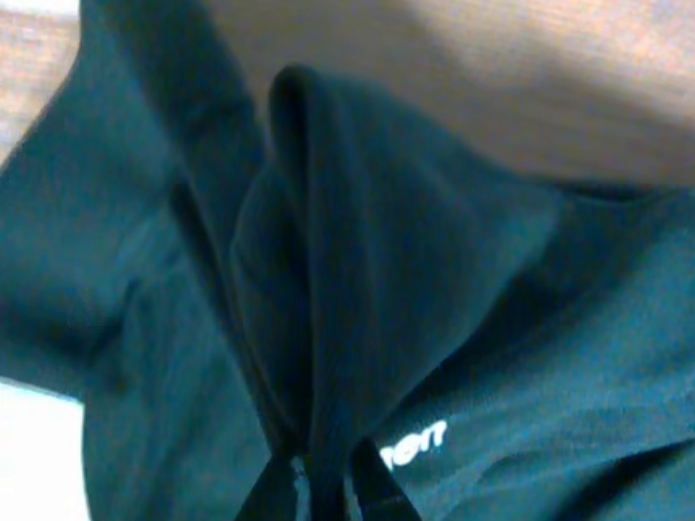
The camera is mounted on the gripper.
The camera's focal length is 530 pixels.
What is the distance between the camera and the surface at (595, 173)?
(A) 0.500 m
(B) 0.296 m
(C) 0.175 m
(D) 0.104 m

B

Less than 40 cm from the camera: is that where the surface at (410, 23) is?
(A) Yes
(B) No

A

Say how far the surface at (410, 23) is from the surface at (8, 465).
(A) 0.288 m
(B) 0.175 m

A

